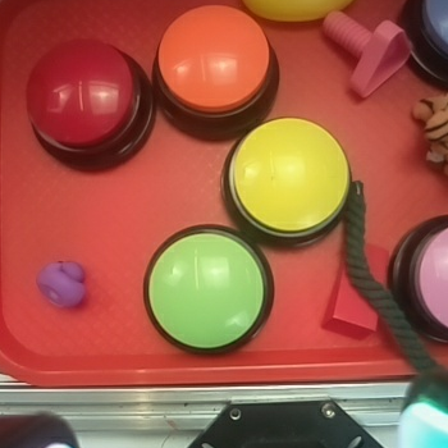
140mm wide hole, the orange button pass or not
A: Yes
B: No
A
